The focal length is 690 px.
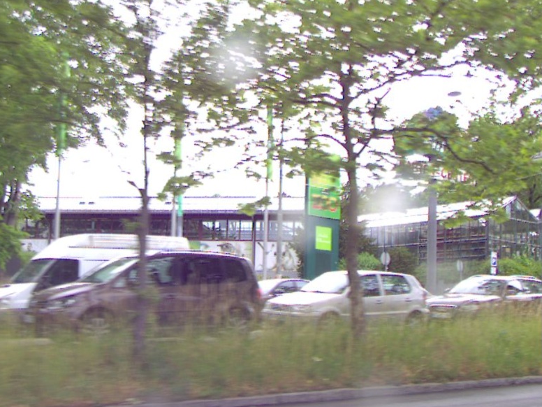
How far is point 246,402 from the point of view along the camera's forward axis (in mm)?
8900

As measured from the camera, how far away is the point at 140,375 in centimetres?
886

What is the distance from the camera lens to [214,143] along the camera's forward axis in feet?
43.5

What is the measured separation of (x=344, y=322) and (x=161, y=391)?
167 inches

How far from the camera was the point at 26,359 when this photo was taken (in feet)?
27.4

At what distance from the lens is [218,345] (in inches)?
389

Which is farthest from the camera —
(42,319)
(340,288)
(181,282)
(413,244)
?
(413,244)

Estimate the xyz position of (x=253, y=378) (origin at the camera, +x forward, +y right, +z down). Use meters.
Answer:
(9.53, -0.25, 2.35)

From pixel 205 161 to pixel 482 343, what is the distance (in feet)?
19.5

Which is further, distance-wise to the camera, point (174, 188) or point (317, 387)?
point (174, 188)

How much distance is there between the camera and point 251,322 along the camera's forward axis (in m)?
10.4

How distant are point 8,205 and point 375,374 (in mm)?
32939

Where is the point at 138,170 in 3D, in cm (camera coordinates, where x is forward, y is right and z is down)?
(969, -189, -46)

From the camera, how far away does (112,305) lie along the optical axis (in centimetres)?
966

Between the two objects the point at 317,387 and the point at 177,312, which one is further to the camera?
the point at 177,312

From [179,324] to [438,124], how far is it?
17.6ft

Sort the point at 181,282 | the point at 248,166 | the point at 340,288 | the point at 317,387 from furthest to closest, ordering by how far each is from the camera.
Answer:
1. the point at 248,166
2. the point at 340,288
3. the point at 181,282
4. the point at 317,387

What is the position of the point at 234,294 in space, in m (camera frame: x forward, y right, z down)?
(10.51, -0.57, 1.34)

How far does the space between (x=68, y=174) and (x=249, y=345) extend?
3633 millimetres

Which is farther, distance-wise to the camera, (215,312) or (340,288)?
(340,288)

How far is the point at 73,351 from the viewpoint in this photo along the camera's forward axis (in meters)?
8.77

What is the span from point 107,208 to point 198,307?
49.6m

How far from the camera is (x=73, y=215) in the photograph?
238 ft
